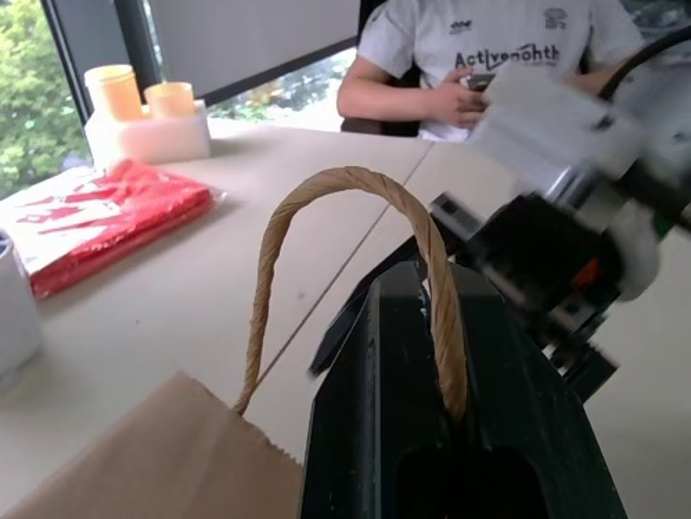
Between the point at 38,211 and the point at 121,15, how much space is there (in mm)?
537

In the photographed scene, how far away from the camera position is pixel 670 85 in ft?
0.69

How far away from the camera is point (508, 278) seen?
0.18 meters

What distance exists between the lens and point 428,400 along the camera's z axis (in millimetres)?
61

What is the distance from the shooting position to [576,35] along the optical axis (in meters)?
1.03

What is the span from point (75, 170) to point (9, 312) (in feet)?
0.98

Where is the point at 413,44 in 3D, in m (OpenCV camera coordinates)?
(0.139, -0.445, 1.118)

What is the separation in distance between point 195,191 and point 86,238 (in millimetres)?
121

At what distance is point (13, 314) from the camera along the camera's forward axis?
1.250 ft

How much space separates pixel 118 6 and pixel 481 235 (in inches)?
37.64

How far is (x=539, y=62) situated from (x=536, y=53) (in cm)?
1.9

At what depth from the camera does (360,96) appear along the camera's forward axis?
1.09 metres

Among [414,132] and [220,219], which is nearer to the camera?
[220,219]

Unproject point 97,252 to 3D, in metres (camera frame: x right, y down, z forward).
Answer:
(-0.220, -0.006, 0.493)

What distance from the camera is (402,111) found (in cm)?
104.9

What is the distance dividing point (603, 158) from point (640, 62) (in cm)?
8.6

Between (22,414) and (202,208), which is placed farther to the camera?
(202,208)

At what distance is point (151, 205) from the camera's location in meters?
0.55

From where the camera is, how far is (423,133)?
1053 millimetres

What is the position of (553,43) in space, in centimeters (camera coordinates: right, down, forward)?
(40.1, -41.9, 103.1)

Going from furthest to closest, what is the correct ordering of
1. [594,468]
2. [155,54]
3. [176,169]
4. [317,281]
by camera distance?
1. [155,54]
2. [176,169]
3. [317,281]
4. [594,468]

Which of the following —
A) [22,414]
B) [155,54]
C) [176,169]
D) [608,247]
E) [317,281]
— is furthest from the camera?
[155,54]

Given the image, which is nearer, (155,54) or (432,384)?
(432,384)
